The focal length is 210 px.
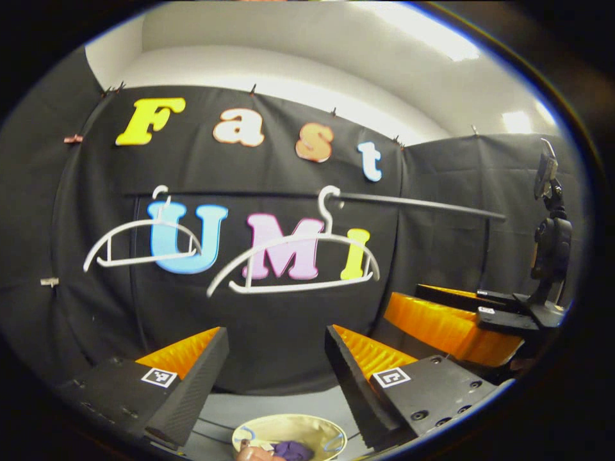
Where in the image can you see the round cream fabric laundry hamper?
(316,428)

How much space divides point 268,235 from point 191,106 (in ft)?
2.52

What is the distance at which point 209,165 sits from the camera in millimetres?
708

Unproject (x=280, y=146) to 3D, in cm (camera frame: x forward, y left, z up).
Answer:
(84.3, 11.1, 43.0)

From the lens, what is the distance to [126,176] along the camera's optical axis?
54.9cm

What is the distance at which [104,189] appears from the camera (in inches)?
19.72

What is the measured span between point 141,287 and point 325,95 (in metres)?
1.78

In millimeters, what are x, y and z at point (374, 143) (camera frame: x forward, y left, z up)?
(1070, -413, 580)

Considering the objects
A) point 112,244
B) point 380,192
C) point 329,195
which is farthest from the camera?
point 380,192

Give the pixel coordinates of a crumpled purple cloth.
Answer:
(292, 450)

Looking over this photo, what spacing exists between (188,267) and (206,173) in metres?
0.42

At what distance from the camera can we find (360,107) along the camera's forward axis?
4.399 feet

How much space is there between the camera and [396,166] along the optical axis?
1.05 meters

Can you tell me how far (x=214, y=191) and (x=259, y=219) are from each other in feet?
0.71

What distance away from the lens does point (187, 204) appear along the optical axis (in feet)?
2.21

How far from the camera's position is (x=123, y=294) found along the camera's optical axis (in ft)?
1.76

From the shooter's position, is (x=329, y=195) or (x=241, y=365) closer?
(x=329, y=195)

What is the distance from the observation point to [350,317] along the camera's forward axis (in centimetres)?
94.8

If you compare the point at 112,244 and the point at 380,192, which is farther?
the point at 380,192
